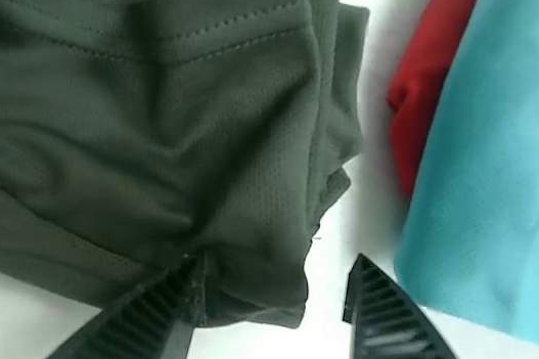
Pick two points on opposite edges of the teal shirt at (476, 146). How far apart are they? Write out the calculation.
Actual size ≈ 9.4 cm
Opposite edges: (476, 4), (476, 321)
Size in the image = 321 − 4 = 317 px
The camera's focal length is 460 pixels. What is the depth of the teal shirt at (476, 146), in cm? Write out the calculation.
Distance from the camera = focal length × actual size / size in the image = 460 × 9.4 / 317 = 13.6 cm
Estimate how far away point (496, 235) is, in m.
0.123
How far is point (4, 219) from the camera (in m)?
0.125
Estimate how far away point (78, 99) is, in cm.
12.9
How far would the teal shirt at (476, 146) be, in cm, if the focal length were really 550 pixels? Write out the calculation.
Distance from the camera = focal length × actual size / size in the image = 550 × 9.4 / 317 = 16.3 cm
